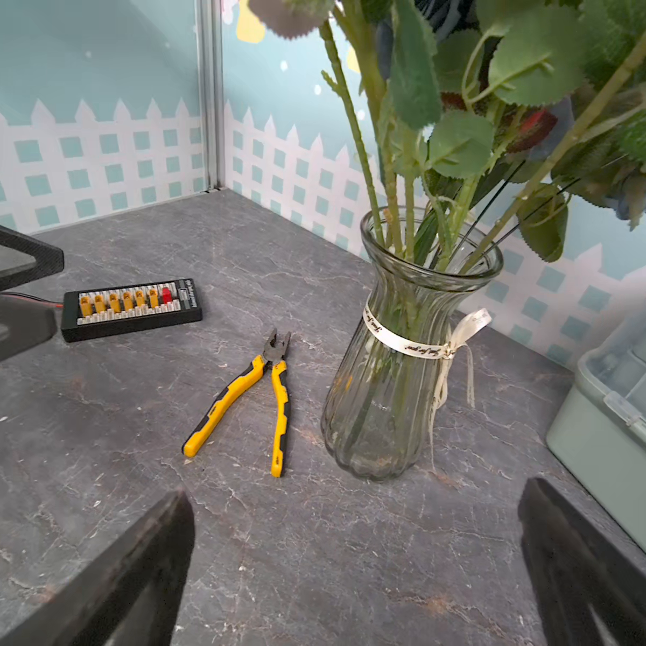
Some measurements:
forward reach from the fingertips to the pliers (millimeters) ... 289
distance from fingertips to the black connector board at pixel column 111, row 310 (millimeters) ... 438
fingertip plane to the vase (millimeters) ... 166
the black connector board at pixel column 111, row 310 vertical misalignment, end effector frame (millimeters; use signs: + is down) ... +101
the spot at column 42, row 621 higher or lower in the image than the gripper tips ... lower
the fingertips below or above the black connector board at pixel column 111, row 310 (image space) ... below
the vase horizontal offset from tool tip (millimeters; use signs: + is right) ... +21
